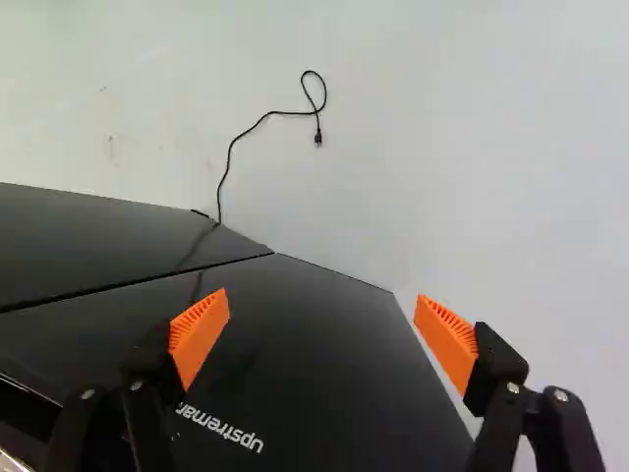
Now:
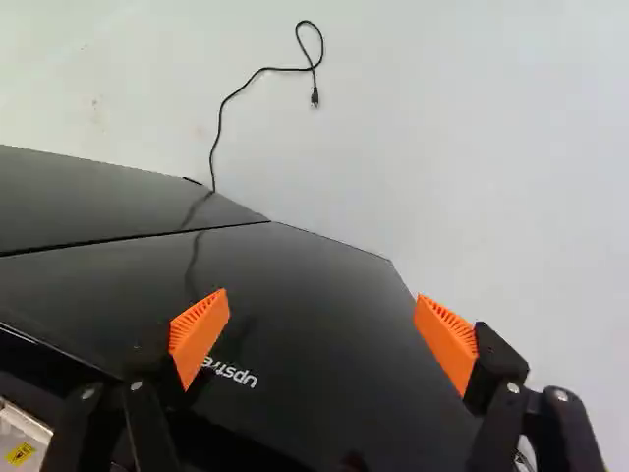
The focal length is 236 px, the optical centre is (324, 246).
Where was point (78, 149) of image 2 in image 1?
[90, 182]
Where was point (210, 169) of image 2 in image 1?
[217, 203]
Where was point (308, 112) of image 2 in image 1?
[312, 152]
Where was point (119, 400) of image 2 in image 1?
on the gripper
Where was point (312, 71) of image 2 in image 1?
[315, 114]
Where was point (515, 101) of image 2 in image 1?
[508, 142]
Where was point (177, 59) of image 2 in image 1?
[191, 103]
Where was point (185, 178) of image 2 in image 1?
[192, 210]
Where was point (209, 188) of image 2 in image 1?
[215, 220]
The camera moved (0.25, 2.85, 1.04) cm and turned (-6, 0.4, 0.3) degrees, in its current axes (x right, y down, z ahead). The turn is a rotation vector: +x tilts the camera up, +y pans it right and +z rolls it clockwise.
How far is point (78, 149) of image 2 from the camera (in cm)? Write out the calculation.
In image 1: (90, 182)
Lens distortion: too large to triangulate
Depth ≈ 101.8 cm
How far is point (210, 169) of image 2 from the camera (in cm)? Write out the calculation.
In image 1: (217, 203)
Lens distortion: small
Corrected for the turn = (217, 203) rotated by (6, -0.4, -0.3) degrees = (212, 177)
Shift in y = 177 − 169 = 8 px, too small to triangulate
Depth ≈ 94.6 cm
